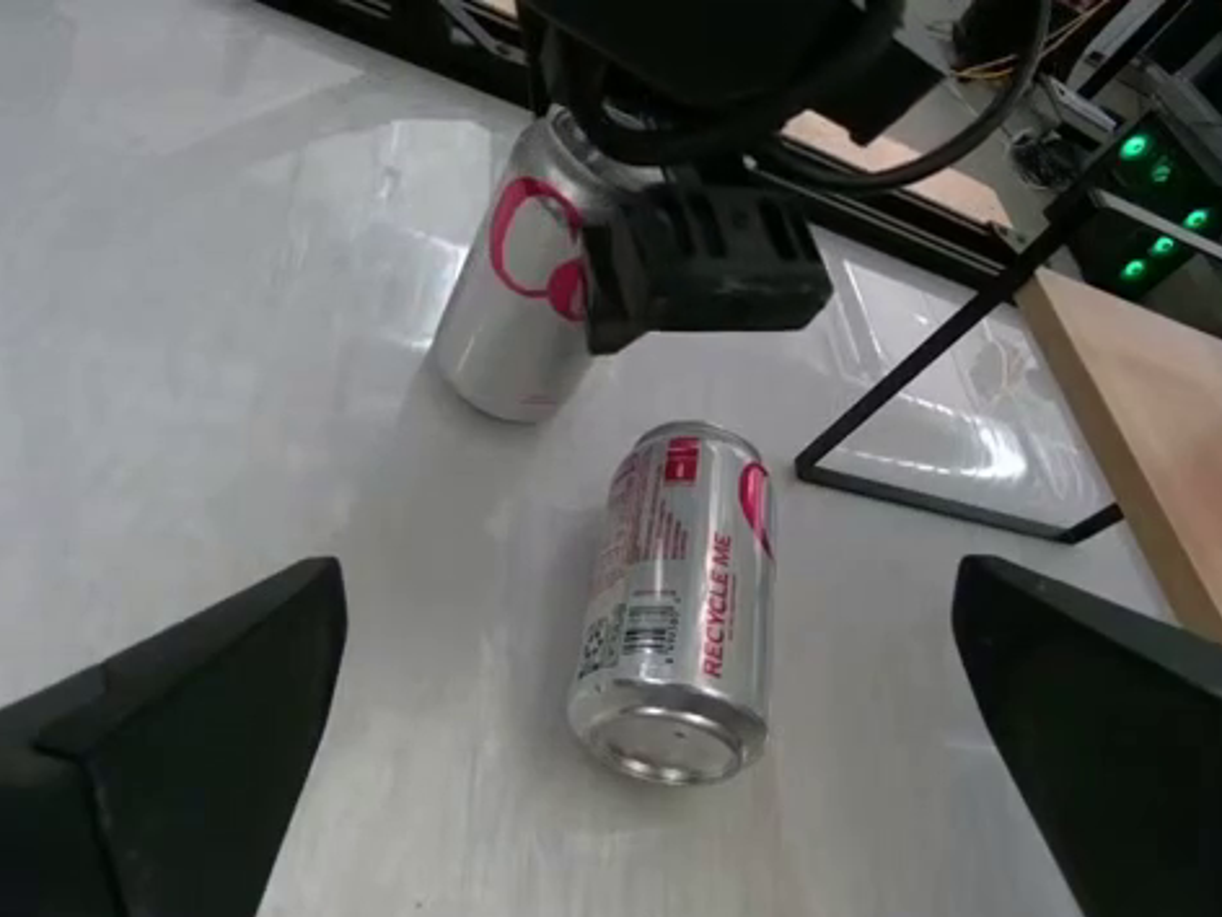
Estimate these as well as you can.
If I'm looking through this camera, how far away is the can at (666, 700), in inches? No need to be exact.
10 in, roughly.
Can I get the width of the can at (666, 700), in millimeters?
59 mm wide.
